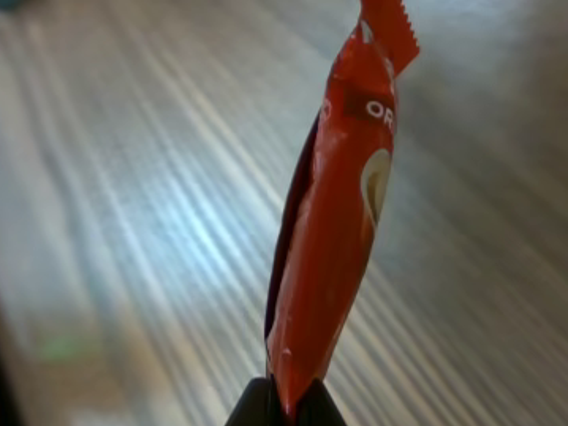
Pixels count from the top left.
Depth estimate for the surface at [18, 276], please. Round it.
13 in

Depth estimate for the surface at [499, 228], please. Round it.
7 in

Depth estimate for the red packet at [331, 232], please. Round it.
4 in

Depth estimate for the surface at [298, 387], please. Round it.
3 in

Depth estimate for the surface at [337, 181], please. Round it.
4 in

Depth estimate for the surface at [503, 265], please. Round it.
7 in

